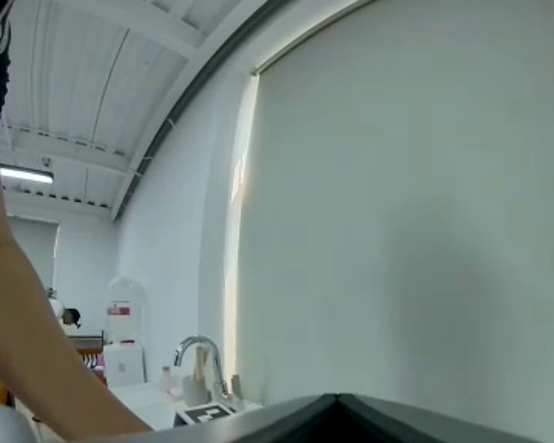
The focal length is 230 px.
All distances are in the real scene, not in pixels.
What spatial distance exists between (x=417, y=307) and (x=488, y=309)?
169 mm

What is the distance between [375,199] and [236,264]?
2.257 ft

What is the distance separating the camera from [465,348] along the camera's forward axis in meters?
0.350

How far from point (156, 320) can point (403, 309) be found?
4.814ft

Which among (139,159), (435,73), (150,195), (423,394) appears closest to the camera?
(423,394)

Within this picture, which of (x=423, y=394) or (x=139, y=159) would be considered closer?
(x=423, y=394)

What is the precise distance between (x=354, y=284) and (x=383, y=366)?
24.2 cm

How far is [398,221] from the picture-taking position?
0.570 meters

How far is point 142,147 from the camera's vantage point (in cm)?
241.7

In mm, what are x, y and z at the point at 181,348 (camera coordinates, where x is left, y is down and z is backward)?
(275, 326, -574)

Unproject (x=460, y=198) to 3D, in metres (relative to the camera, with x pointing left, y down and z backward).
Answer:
(-0.435, -0.078, -0.463)

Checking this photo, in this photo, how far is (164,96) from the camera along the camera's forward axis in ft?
6.247

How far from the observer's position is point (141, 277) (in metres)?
1.881

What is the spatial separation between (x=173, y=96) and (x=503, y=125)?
213.5cm

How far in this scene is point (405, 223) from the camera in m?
0.555

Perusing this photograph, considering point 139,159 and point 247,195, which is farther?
point 139,159

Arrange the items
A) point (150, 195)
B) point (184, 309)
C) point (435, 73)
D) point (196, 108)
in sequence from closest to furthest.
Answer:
point (435, 73) < point (184, 309) < point (196, 108) < point (150, 195)

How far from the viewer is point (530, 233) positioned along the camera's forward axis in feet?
1.050

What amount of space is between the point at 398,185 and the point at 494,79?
0.442 metres

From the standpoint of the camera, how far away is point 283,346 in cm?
74.6

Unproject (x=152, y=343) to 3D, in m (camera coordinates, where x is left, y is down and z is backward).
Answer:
(0.897, 0.776, -1.430)

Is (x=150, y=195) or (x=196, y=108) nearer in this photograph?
(x=196, y=108)

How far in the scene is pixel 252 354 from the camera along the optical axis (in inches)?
33.79
